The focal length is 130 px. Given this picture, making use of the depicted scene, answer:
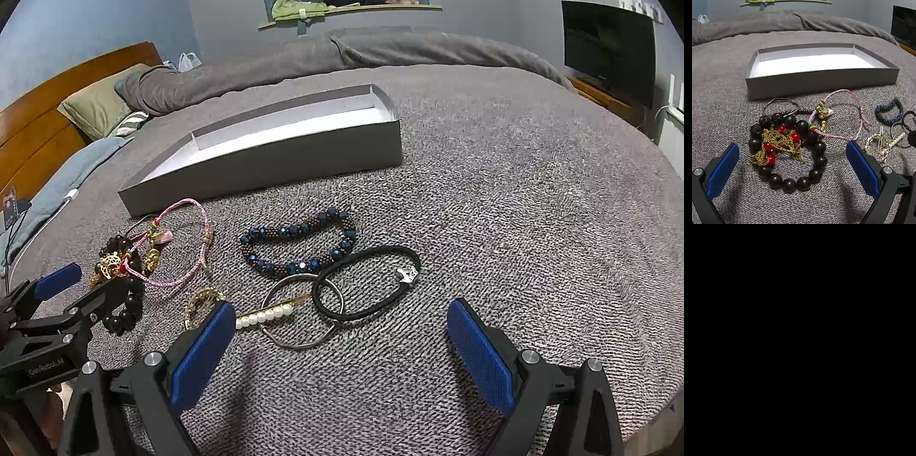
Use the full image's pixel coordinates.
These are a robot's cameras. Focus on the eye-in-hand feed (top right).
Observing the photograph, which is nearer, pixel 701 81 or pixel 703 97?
pixel 703 97

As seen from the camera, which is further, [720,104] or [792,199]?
[720,104]

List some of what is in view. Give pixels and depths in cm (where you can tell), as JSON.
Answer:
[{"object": "black bead bracelet", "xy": [814, 173]}, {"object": "open grey box", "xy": [820, 81], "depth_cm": 18.7}, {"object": "television", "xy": [913, 27]}, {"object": "pink cord bracelet", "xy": [837, 112]}, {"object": "folded duvet", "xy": [782, 23], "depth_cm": 68.6}]

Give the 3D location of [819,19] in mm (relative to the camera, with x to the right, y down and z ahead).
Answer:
(112, -600, 700)

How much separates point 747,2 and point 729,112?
240.9 cm

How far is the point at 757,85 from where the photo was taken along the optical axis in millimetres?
169

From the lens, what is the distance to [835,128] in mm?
157

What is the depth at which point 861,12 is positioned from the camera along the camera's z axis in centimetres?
187.6

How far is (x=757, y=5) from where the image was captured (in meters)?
1.571

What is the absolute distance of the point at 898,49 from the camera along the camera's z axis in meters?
0.574

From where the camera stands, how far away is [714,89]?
21.3 cm

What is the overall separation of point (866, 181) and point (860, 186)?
58 millimetres

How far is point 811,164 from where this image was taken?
5.29 inches

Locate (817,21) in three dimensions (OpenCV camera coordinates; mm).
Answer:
(98, -573, 696)

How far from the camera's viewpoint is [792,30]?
70.6 centimetres

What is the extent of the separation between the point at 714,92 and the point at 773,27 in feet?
2.263

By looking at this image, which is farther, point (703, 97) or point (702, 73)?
point (702, 73)

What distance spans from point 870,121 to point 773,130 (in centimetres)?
13.0
